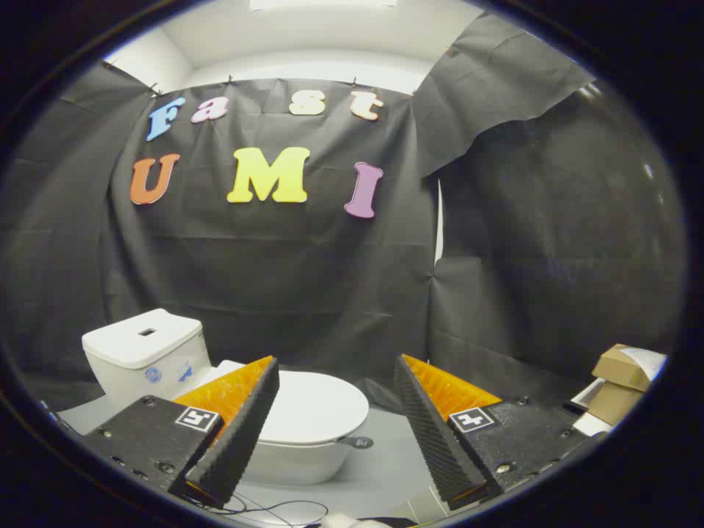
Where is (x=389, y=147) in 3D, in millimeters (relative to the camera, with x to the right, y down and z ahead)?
(206, -710, 1098)

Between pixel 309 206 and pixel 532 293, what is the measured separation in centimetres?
100.9

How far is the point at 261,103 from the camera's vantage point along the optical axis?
38.43 inches

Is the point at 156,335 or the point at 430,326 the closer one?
the point at 156,335

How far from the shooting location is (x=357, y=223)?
1.140m

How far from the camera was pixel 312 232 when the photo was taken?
1.112 m

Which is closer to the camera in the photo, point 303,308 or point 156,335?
point 156,335

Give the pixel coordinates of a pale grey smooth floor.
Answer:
(379, 447)

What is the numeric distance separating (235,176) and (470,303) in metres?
1.267

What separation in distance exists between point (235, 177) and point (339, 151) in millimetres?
546

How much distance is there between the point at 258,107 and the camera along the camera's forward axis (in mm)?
976

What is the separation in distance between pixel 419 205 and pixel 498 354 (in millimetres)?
828

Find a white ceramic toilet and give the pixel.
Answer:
(292, 458)

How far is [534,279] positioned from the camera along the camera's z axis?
52.9cm

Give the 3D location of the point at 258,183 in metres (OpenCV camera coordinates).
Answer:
(-0.452, -0.453, 1.029)

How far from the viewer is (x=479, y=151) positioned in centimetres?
66.0

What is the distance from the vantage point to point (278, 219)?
3.530ft

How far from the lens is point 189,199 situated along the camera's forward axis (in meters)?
0.980

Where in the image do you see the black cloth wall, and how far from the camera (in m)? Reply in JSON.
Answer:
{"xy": [526, 293], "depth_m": 0.561}

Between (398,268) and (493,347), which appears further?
(398,268)
